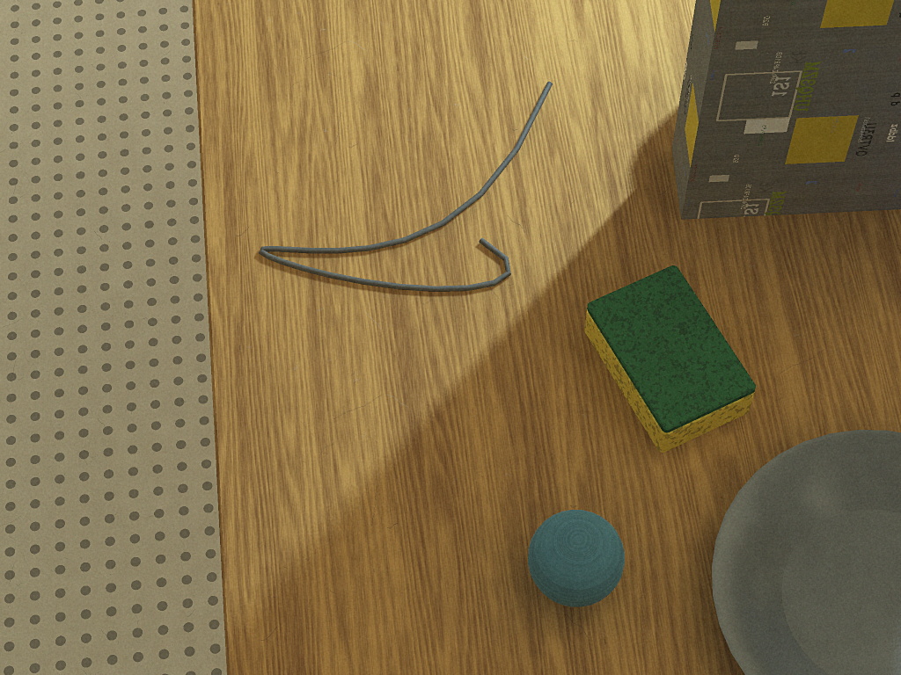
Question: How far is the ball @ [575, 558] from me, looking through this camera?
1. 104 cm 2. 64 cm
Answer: 1

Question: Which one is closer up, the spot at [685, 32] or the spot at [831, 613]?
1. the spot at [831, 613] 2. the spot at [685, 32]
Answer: 1

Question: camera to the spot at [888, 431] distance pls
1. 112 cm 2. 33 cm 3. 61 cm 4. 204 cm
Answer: 1

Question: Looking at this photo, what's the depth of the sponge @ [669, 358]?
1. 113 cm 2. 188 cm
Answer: 1

